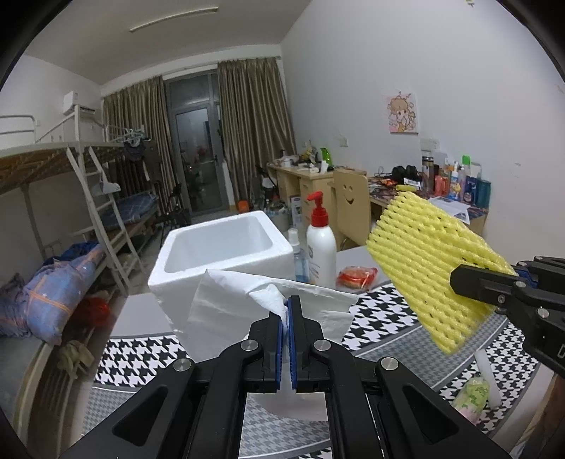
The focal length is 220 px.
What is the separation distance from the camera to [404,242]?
13.9 cm

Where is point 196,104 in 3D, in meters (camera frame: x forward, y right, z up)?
(2.980, -1.528, 2.468)

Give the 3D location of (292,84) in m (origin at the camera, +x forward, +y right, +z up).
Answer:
(2.833, 0.142, 2.638)

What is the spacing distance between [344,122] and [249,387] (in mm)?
2406

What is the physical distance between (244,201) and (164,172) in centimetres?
150.8

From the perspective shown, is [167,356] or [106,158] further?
[106,158]

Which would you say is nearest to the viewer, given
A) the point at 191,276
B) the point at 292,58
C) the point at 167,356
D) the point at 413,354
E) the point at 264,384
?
the point at 264,384

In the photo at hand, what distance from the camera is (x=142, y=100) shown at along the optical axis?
2.458 m

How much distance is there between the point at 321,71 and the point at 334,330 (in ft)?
9.337

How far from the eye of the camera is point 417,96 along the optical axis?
0.993 m

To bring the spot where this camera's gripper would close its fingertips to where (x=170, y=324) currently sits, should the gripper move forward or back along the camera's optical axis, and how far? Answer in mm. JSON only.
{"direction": "forward", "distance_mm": 102}

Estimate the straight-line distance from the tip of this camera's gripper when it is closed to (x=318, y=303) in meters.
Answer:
0.023

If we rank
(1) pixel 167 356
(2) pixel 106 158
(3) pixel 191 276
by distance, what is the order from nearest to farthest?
(3) pixel 191 276
(1) pixel 167 356
(2) pixel 106 158

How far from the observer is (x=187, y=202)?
11.817ft

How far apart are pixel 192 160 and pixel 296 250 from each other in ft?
12.192

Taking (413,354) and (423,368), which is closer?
(423,368)

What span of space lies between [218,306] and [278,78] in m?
4.129

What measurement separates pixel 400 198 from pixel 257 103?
382.7cm

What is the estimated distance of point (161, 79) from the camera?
2443 mm

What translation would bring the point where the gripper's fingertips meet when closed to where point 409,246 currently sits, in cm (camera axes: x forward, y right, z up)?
(0.4, 8.8, 3.4)

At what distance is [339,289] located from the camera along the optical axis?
0.416 meters

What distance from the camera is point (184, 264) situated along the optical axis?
33.0cm

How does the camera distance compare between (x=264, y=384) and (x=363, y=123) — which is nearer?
(x=264, y=384)

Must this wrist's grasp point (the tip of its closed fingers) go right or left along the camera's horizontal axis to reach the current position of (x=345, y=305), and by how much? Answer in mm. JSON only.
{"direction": "right", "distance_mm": 45}

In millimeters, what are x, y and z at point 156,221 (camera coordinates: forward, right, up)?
(2836, -1902, 358)

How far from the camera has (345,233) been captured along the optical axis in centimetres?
138.5

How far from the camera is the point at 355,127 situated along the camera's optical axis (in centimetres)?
181.2
